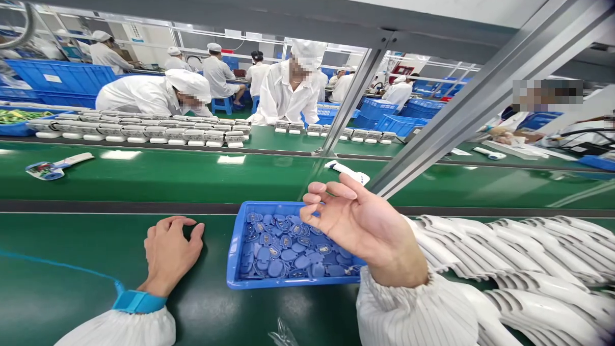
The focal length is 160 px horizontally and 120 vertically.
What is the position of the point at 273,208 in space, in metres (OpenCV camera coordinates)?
(-0.085, 0.114, 0.385)

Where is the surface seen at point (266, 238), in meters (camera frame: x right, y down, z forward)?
(-0.086, 0.181, 0.330)

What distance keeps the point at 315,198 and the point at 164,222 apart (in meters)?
0.32

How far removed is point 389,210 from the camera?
18.9 cm

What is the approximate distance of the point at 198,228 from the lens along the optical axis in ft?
1.01

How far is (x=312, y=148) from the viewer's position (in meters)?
0.97

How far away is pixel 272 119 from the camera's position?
1.09 m

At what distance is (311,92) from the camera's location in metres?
1.07

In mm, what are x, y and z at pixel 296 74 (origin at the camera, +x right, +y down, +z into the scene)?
(-68, -780, 912)

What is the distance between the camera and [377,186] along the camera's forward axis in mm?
379

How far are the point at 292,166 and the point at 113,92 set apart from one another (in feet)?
4.93

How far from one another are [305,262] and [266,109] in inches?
43.63

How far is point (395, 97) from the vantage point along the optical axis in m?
3.45

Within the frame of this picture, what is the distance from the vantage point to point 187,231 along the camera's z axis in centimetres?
30.8

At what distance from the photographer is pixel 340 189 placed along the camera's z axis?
0.676 feet
